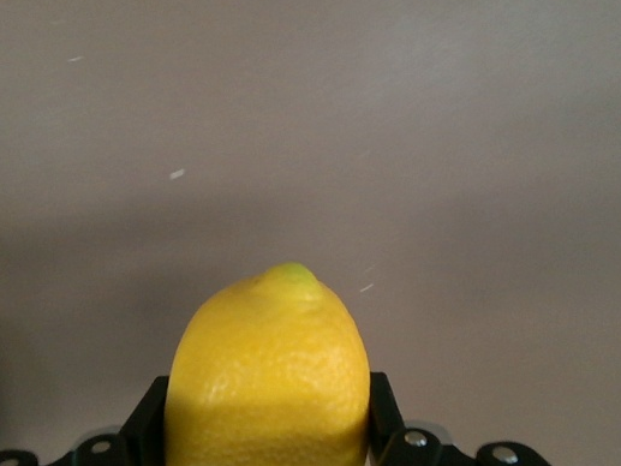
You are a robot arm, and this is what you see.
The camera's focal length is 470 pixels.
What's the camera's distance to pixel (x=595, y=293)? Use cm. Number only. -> 36.0
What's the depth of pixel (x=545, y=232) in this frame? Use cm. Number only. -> 34.9
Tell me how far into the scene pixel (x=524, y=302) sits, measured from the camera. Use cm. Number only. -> 35.9
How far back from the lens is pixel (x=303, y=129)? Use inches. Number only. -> 12.9
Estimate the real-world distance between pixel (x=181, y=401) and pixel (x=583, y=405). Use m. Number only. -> 0.367
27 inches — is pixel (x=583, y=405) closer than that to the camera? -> yes
